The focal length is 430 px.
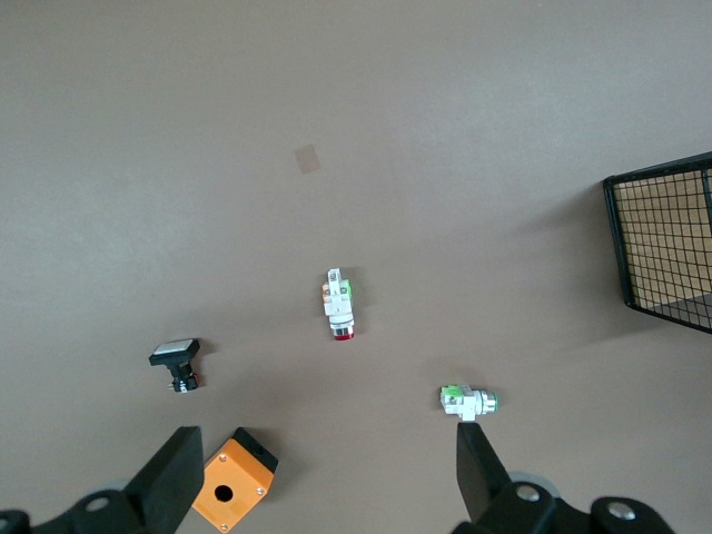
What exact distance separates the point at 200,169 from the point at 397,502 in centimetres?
48.8

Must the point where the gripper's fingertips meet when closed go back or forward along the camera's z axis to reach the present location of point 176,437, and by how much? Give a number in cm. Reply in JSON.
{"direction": "back", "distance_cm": 2.5}

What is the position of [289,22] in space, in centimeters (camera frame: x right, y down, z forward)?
(-7.9, -28.1, 48.3)

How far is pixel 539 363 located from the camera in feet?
1.742

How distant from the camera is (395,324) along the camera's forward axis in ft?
1.735

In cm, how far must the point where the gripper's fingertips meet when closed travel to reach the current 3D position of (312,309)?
36.8

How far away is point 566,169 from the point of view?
1.635ft

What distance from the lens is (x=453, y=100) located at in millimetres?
491

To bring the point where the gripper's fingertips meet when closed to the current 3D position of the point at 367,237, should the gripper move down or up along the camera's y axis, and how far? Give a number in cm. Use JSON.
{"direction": "up", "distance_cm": 10.3}

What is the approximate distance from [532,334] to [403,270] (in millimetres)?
177

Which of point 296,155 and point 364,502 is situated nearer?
point 296,155

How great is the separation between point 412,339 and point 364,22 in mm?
372

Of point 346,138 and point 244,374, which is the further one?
point 244,374

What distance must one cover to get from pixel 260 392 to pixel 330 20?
1.476 feet

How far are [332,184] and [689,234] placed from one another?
1.213 ft

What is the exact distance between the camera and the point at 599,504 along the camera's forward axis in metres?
0.100

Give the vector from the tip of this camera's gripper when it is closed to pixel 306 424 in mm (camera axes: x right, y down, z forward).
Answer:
(-57, 133, 386)

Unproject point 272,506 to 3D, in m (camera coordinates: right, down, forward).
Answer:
(-0.116, 0.311, 0.567)

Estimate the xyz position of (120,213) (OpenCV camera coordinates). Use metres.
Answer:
(-0.289, -0.071, 0.518)

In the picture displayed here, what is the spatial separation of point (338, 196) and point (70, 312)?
14.46 inches

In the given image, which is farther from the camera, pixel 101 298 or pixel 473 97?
pixel 101 298

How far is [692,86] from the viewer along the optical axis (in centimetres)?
48.3

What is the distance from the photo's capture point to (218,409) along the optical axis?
551 mm

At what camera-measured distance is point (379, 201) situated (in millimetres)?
509

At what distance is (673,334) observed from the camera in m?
0.522
